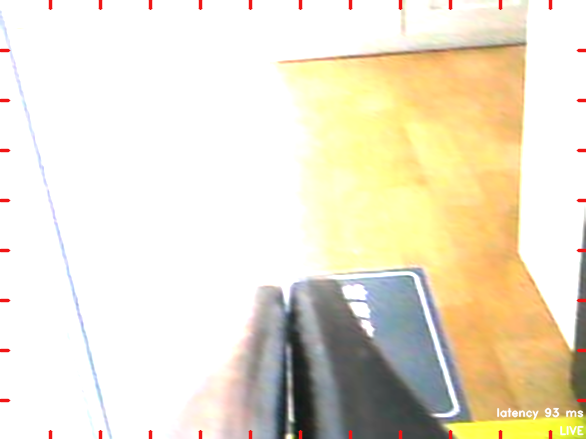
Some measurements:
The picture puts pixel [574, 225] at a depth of 144 cm.
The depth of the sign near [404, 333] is 162 cm.
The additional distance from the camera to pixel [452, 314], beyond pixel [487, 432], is 26 cm.
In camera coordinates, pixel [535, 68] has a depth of 156 cm.
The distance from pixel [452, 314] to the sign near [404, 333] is 11 cm.
